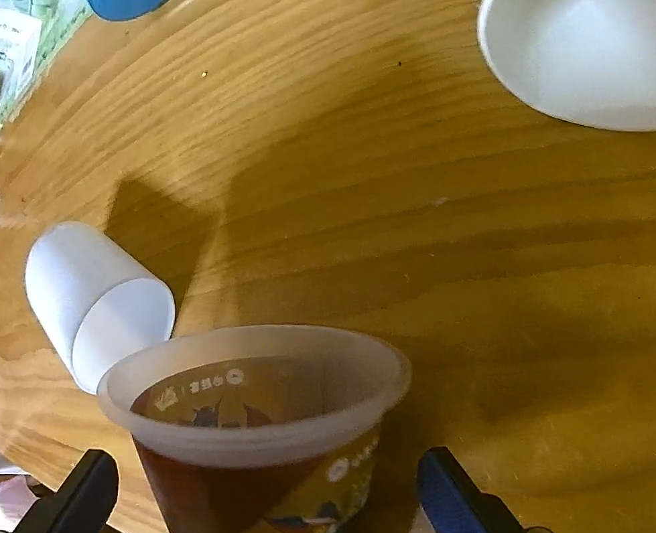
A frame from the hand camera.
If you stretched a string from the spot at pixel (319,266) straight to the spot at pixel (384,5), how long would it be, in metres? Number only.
0.117
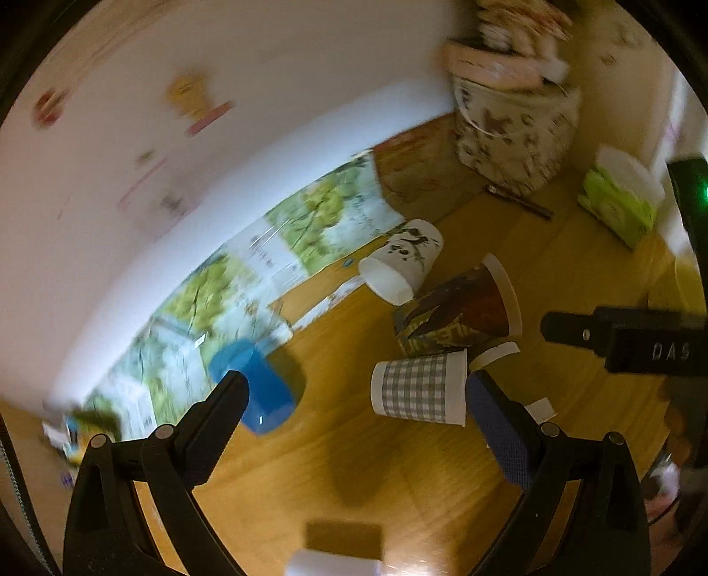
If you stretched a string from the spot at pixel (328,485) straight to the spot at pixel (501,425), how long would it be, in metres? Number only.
0.244
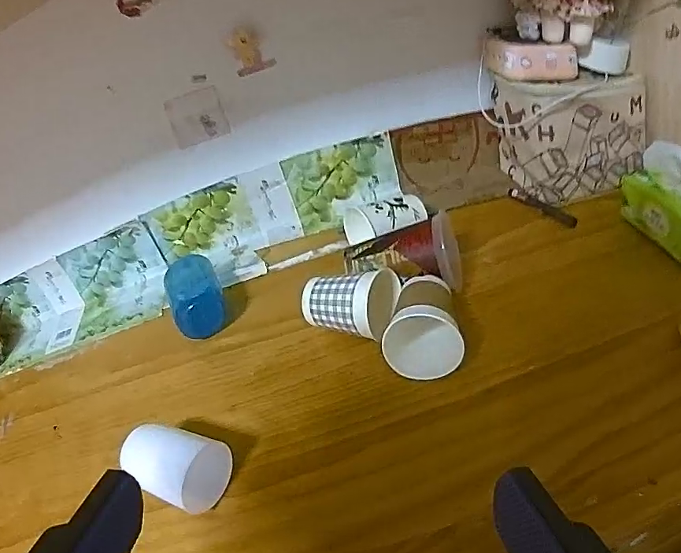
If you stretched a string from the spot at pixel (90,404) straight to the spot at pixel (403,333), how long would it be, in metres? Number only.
0.382
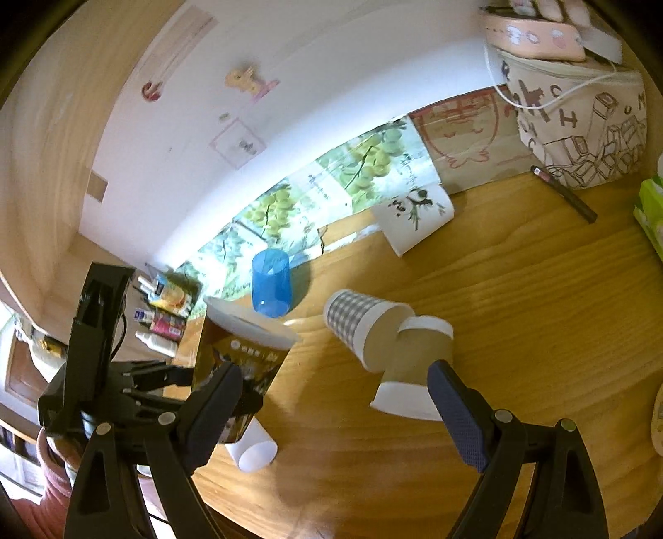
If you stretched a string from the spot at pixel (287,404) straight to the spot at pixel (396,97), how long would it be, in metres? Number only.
0.441
